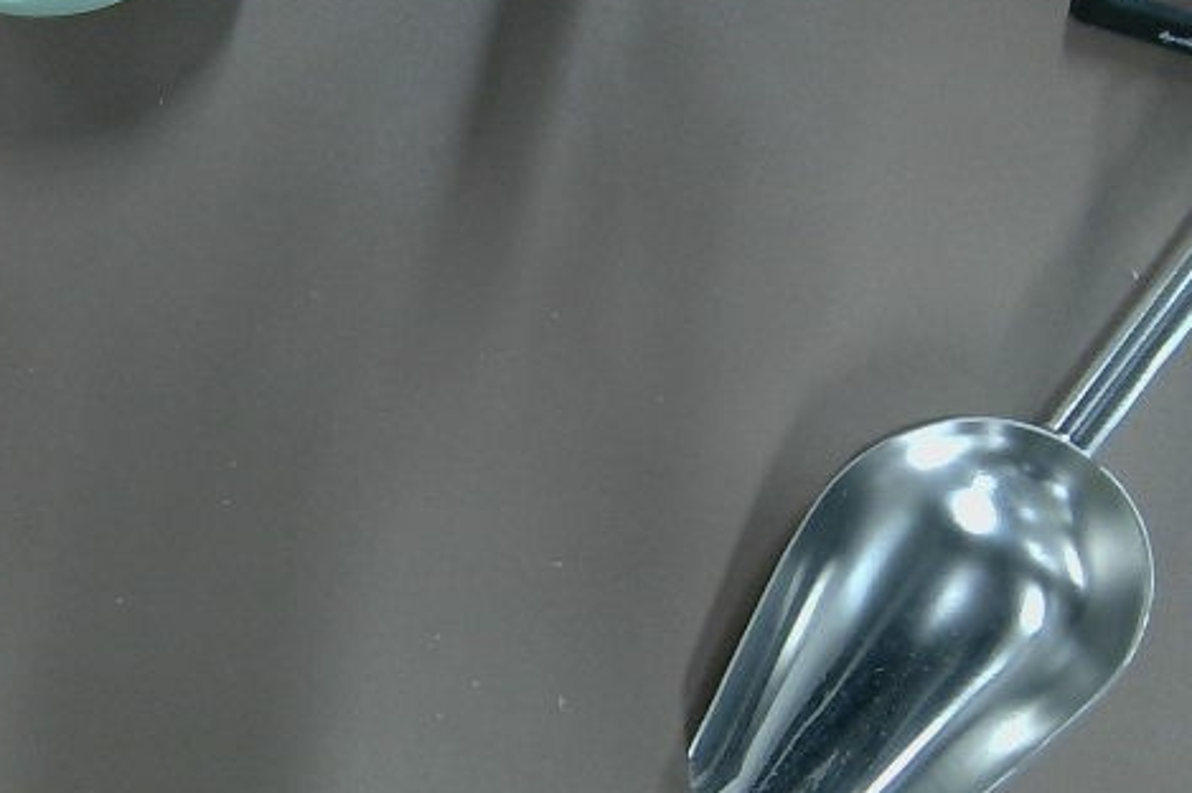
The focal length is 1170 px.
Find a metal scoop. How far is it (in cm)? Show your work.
Pixel: (928, 654)
Edge pixels: (911, 427), (1125, 665)
Size in pixels = √((1125 - 911)² + (665 - 427)²) = 320 px
Actual size ≈ 9.2 cm
Depth = focal length · actual size / size in pixels = 1170 · 9.2 / 320 = 33.6 cm
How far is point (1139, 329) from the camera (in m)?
0.368
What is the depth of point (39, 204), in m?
0.365
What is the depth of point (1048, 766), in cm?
36.5
